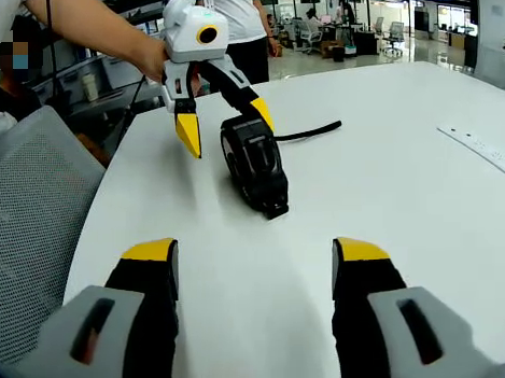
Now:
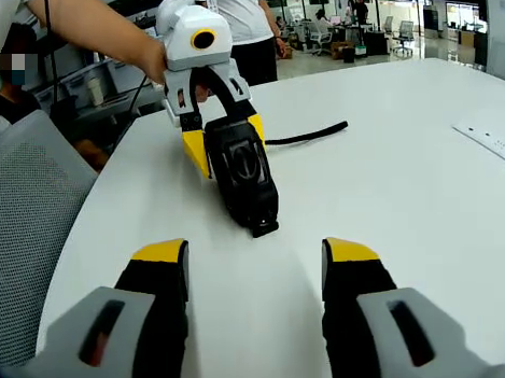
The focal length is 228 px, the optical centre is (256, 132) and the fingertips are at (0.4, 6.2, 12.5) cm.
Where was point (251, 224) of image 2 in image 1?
[266, 208]
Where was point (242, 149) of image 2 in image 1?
[261, 143]
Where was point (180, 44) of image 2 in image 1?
[186, 38]
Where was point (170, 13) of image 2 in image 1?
[178, 10]
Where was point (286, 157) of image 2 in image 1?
[287, 153]
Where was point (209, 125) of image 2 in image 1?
[227, 123]
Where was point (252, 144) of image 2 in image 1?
[268, 139]
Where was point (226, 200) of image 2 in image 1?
[242, 188]
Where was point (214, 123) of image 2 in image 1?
[232, 121]
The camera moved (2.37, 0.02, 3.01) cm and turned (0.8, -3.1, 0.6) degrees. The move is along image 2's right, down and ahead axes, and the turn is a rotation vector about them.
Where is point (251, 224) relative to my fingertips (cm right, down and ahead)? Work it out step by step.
Match in image 1: (266, 208)
Lens distortion: small
With the camera's turn undone = (266, 208) rotated by (-0.8, 3.1, -0.6) degrees = (279, 212)
Parallax in x = 279 - 251 = 28 px
Pixels from centre = 279 - 256 = 23 px
Depth = (focal length · move right - pixels from centre · move ahead) / parallax = (228 · 2.37 - 23 · 3.01) / 28 = (540.36 - 69.23) / 28 = 471.13 / 28 = 16.8 cm
Right of the camera ≈ -0.4 cm
Down from the camera ≈ 7.1 cm
From the fingertips = (right, down, depth) - fingertips = (-0.4, 7.1, 16.8) - (0.4, 6.2, 12.5) = (-0.8, 0.9, 4.3) cm
Between the fingers? no
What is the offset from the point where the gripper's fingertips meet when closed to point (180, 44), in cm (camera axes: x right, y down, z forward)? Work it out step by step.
Match in image 1: (186, 38)
Lens distortion: too large to triangulate
Estimated depth ≈ 21.8 cm
Right of the camera ≈ -8.1 cm
Down from the camera ≈ -9.3 cm
From the fingertips = (right, down, depth) - fingertips = (-8.1, -9.3, 21.8) - (0.4, 6.2, 12.5) = (-8.5, -15.5, 9.3) cm
Between the fingers? no
